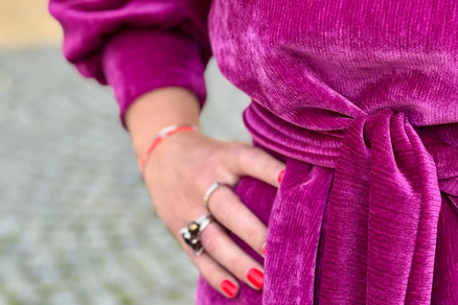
| true length of the thin bracelet @ (160, 139) | 58 mm |
| true width of the sleeve cuff | 92 mm |
| estimated depth of the sleeve cuff | 1201 mm |
